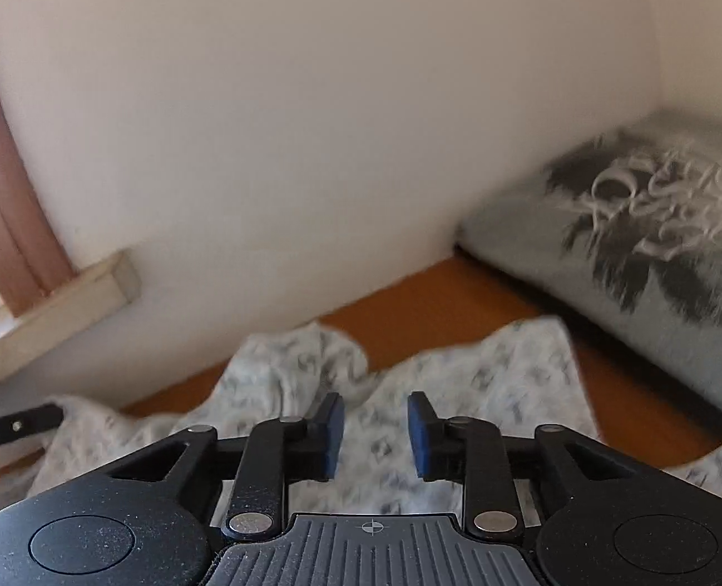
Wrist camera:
The range from the camera to the surface at (x=392, y=329) is 29.1 cm.
The 3D distance between the surface at (x=72, y=328) and the white wall near (x=310, y=98) comes to 21.8 cm.
Relative to the camera, the white wall near (x=310, y=98) sits at a depth of 25.3 cm.
